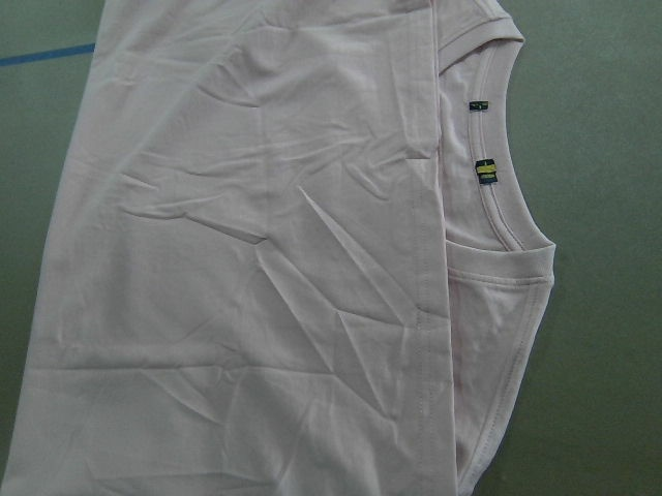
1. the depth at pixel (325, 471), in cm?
28.7 cm
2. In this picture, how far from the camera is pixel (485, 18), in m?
0.349 m
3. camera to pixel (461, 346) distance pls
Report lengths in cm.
28.8 cm
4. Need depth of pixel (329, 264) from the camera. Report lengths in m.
0.327 m
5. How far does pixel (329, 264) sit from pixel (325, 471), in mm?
130 mm
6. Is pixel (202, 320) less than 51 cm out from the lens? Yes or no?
yes
